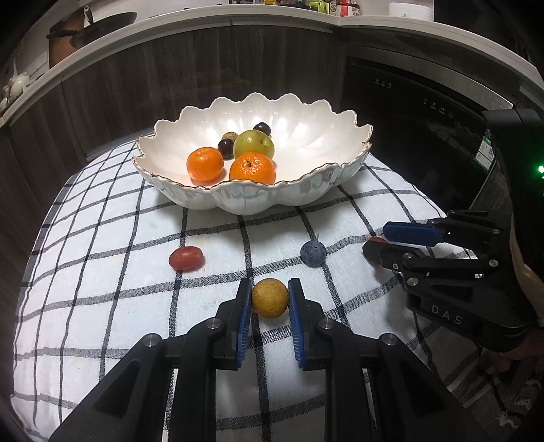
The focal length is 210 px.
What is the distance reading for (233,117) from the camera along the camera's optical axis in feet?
1.03

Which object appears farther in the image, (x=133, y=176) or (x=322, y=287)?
(x=133, y=176)

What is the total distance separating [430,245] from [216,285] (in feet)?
0.58

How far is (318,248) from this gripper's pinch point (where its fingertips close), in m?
0.05

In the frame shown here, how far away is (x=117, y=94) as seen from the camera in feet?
1.37

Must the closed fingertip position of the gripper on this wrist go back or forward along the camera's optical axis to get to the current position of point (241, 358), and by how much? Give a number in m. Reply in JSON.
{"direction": "back", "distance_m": 0.064}

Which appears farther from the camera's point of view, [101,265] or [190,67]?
[190,67]

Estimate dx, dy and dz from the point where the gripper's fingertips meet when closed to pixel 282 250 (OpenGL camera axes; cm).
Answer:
(1.1, 1.9, -4.5)

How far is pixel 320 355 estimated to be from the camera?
6.3cm

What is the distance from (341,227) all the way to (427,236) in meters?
0.08

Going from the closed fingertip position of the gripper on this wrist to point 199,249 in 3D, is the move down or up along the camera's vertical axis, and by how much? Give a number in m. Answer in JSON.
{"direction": "up", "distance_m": 0.020}

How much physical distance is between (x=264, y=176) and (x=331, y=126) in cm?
16.2

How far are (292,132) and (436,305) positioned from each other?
311 mm

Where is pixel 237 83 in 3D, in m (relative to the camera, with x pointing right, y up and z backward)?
(-0.103, 0.482, -0.553)

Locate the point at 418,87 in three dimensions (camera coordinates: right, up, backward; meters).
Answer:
(0.379, 0.366, -0.333)

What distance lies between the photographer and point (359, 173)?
24.7 cm

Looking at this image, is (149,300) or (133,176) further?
(133,176)

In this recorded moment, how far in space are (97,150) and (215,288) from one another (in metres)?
0.76

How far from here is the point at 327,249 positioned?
17.4cm

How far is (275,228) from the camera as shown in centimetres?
19.3

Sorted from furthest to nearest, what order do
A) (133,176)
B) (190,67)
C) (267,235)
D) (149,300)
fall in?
(190,67)
(133,176)
(267,235)
(149,300)

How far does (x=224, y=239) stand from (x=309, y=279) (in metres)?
0.08

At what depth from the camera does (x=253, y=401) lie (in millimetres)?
95

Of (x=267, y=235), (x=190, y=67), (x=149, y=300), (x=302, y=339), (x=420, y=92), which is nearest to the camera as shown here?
(x=302, y=339)

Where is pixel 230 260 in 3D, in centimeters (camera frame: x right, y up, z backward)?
(-3.2, -2.4, -16.9)

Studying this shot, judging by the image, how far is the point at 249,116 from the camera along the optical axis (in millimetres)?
320

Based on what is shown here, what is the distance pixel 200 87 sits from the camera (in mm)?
523
